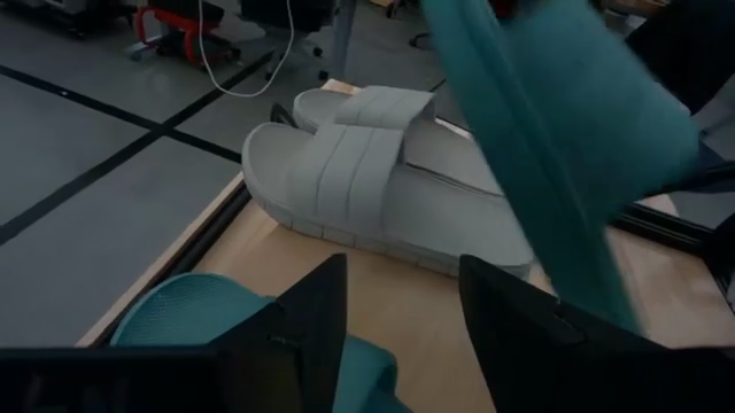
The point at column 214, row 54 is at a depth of 239.1 centimeters.
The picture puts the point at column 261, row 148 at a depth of 32.1 centimeters.
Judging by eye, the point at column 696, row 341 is 51.2 centimeters from the camera.
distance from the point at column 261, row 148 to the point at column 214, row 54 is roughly 245.6 centimeters
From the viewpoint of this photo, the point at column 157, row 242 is 139.9 centimeters away.
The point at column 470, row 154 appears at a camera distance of 38.9 centimeters.
